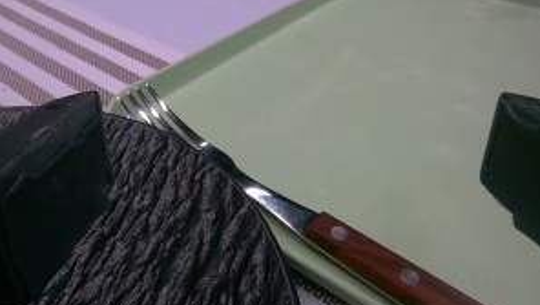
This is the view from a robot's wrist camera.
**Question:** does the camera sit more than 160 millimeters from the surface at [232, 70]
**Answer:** Yes.

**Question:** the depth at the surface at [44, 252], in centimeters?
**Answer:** Depth: 6.5 centimeters.

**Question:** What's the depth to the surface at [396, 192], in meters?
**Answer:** About 0.173 meters.

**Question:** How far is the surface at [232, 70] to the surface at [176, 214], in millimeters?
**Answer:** 128 millimeters

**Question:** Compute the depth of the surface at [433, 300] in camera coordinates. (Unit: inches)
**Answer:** The depth is 4.9 inches.

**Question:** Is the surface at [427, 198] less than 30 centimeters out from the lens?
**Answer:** Yes.

